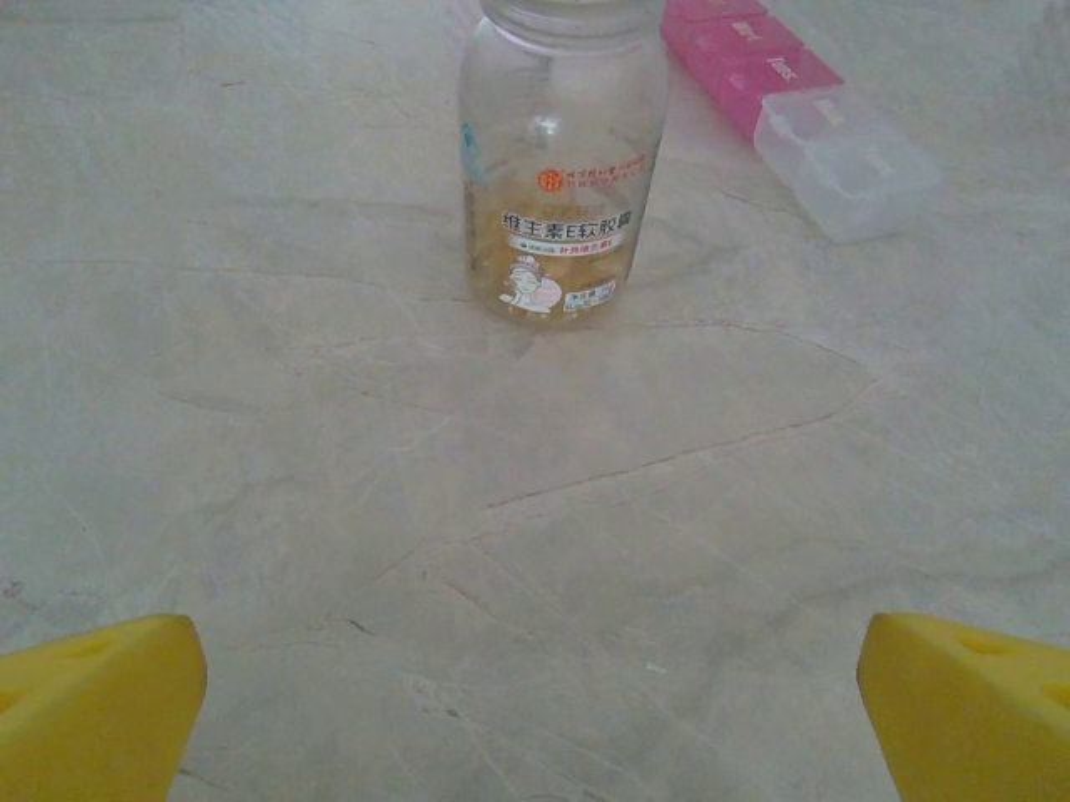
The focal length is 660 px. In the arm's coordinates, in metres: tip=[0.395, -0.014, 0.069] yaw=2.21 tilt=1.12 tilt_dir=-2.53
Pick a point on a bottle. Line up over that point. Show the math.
Bottle: pixel (562, 96)
Spot straight below the gripper: (514, 728)
Offset right in the picture ≈ 0.006 m
Offset up in the picture ≈ 0.108 m
Picture right, in the arm's axes = (cos(yaw), sin(yaw)) = (cos(2.21), sin(2.21)) = (-0.597, 0.803)
Picture up, in the arm's axes = (-sin(yaw), cos(yaw)) = (-0.803, -0.597)
Move = offset right * picture right + offset up * picture up = 0.006 * (-0.597, 0.803) + 0.108 * (-0.803, -0.597) = (-0.090, -0.060) m
Target = tip + move = (0.395, -0.014) + (-0.090, -0.060) = (0.305, -0.074) m
Distance to move = sqrt((-0.090)^2 + (-0.060)^2) = 0.108 m
Lined up before moving (within 0.02 m)? 0.108 >= 0.02, so no
